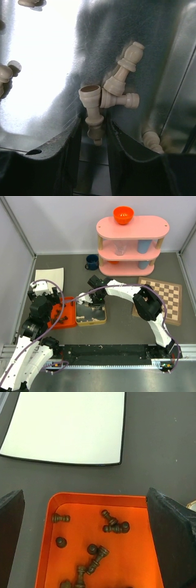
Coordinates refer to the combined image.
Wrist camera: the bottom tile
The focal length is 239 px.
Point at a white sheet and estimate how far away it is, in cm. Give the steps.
Pixel: (68, 416)
Endpoints: (13, 414), (124, 418)
Size in the image = √((124 − 13)² + (418 − 414)²) = 111 px
Physical size ≈ 21.3 cm
Distance from the camera = focal length × physical size / size in the image = 239 × 21.3 / 111 = 45.9 cm
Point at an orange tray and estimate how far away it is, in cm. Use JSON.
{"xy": [68, 500], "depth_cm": 36.7}
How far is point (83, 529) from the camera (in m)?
0.365
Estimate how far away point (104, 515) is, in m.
0.362
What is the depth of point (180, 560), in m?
0.095
